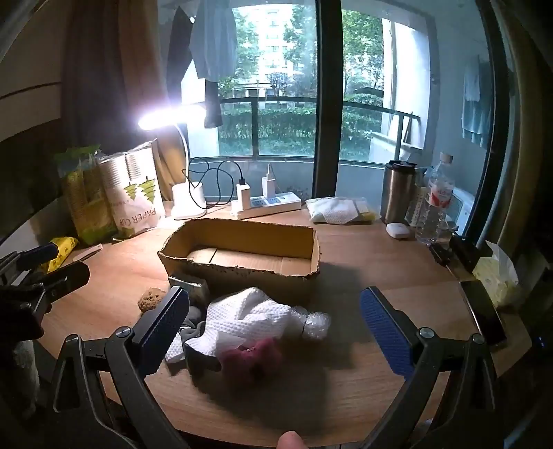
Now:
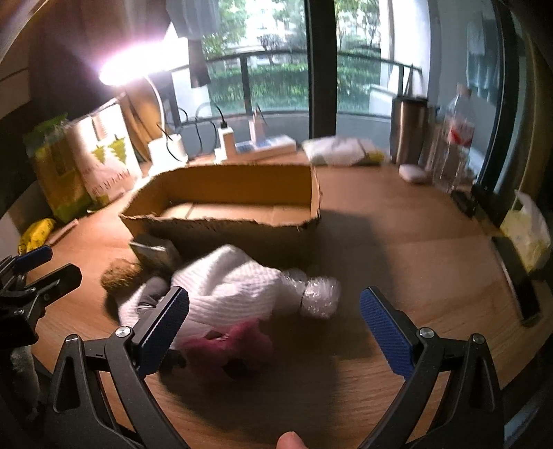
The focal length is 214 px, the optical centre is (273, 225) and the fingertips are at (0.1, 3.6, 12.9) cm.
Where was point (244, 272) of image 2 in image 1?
[265, 306]
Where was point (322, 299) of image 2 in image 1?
[318, 327]
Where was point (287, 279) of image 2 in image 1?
[294, 312]
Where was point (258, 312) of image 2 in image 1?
[276, 332]
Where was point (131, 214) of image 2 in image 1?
[170, 254]
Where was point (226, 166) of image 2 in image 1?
[245, 222]
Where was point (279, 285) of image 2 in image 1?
[289, 316]
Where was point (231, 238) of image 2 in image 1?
[255, 282]
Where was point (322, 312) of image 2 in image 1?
[318, 335]
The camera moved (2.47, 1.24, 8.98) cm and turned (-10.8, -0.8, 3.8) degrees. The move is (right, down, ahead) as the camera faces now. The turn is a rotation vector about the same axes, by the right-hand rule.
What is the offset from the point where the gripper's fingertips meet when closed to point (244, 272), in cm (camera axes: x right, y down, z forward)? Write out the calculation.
In image 1: (265, 306)
Lens distortion: small
Without the rotation = (265, 306) rotated by (10.8, 0.8, -3.8) degrees = (272, 263)
Shift in x = 272 - 244 = 28 px
Pixels from centre = 272 - 273 = -1 px
Depth = (focal length * move right - pixels from centre * move ahead) / shift = (214 * 2.47 - (-1) * 8.98) / 28 = (528.58 - (-8.98)) / 28 = 537.56 / 28 = 19.2 cm
Right of the camera = (x - centre x) * depth / focal length = (244 - 273) * 19.2 / 214 = -2.6 cm
Down from the camera = (y - centre y) * depth / focal length = (272 - 225) * 19.2 / 214 = 4.2 cm
From the fingertips = (right, down, depth) - fingertips = (-2.6, 4.2, 19.2) - (0.1, 3.6, 12.9) = (-2.7, 0.6, 6.3) cm
Between the fingers? no
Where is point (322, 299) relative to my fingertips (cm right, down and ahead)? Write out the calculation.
In image 1: (318, 327)
Lens distortion: too large to triangulate
Depth ~ 18.1 cm
Right of the camera ~ 4.5 cm
Down from the camera ~ 6.7 cm
From the fingertips = (right, down, depth) - fingertips = (4.5, 6.7, 18.1) - (0.1, 3.6, 12.9) = (4.4, 3.1, 5.2) cm
Between the fingers? no
